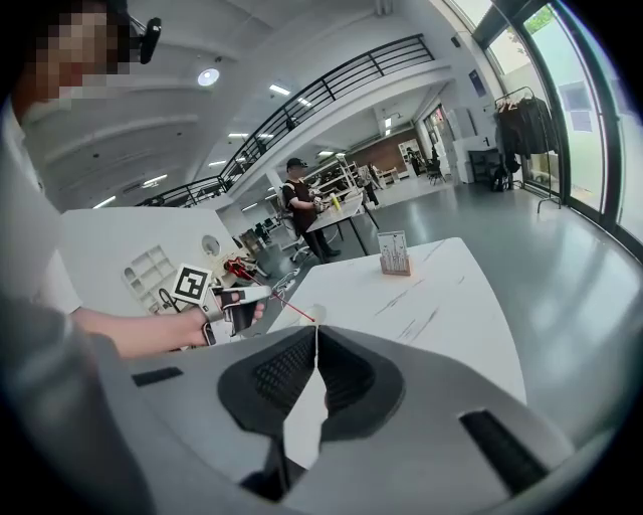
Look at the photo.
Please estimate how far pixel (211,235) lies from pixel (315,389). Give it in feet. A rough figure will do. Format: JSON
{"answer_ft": 14}
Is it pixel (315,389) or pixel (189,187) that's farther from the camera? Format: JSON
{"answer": "pixel (189,187)"}
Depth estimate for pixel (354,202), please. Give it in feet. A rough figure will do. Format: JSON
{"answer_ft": 6}
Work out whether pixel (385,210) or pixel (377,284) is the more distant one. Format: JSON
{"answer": "pixel (385,210)"}
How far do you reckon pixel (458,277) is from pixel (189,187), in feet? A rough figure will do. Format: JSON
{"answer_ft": 24}
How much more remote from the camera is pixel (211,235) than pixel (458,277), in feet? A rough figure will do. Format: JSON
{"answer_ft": 10}
